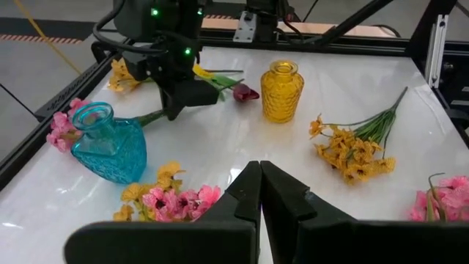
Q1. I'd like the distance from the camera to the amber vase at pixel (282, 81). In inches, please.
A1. 15.3 in.

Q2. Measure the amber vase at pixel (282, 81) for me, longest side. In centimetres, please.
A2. close to 10.9 cm

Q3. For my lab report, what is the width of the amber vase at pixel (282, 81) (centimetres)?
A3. 6.6 cm, roughly.

